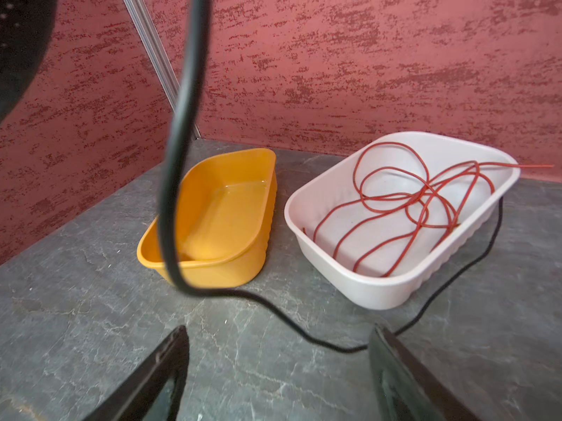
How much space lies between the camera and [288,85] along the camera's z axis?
47.7 cm

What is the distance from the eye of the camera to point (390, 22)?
1.069 ft

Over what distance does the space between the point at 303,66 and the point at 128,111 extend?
0.49m

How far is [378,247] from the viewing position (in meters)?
0.29

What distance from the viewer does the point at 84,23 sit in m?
0.52

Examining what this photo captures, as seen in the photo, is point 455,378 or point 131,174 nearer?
point 455,378

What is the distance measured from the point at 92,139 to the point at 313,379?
0.69 meters

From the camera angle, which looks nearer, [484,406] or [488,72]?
[484,406]

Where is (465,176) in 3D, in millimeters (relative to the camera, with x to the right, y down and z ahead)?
(231, -40, 302)

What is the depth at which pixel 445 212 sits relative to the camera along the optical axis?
1.013 feet

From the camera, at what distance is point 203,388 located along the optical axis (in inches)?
8.88

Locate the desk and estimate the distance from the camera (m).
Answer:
(51, 292), 0.369 m

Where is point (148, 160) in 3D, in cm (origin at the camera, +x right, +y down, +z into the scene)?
(-40.0, -14.0, 70.0)

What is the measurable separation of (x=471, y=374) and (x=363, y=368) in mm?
81

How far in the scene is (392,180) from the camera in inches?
14.11

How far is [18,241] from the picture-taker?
517 millimetres

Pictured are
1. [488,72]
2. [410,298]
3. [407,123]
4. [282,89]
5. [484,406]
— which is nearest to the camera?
[484,406]

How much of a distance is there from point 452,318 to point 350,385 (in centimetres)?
11.2
